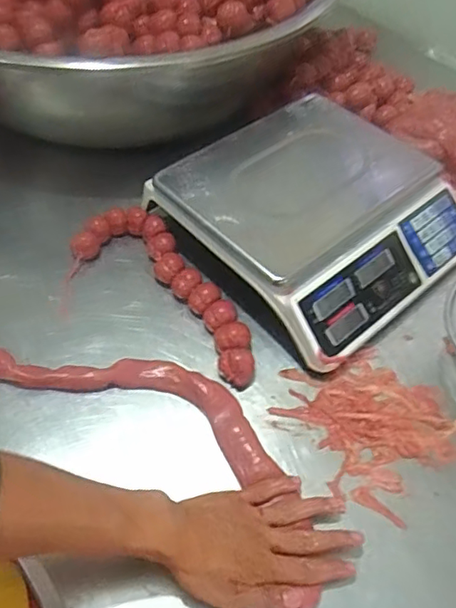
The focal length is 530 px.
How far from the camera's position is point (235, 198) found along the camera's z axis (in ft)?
2.13

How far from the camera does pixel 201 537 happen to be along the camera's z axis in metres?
0.45

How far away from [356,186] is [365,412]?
0.28 metres

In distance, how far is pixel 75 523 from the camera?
15.26 inches

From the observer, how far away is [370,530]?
539 millimetres

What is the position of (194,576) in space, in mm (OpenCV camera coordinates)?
(-29, 223, 445)

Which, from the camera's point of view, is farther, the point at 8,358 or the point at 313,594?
the point at 8,358

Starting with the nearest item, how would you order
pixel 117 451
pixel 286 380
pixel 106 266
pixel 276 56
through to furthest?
pixel 117 451, pixel 286 380, pixel 106 266, pixel 276 56

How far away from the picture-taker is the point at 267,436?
582 millimetres

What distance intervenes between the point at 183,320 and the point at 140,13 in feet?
1.28

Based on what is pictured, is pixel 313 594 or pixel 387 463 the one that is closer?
pixel 313 594

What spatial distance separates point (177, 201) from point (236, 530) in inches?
14.70

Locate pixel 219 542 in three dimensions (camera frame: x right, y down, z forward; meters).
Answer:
(-0.009, 0.198, 0.452)

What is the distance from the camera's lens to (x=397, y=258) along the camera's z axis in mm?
671

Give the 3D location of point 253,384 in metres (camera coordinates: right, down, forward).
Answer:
(0.026, 0.090, 0.609)

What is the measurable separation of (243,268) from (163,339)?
126 mm

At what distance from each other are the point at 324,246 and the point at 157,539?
1.174ft

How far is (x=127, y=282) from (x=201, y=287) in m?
0.10

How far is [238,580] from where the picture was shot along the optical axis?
45.4 centimetres

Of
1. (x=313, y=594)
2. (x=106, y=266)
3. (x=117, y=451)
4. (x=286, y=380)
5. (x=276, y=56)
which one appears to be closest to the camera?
(x=313, y=594)

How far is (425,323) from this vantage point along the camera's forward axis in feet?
2.27

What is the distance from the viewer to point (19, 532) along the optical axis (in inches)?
14.29

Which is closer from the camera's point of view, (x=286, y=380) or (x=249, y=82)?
(x=286, y=380)
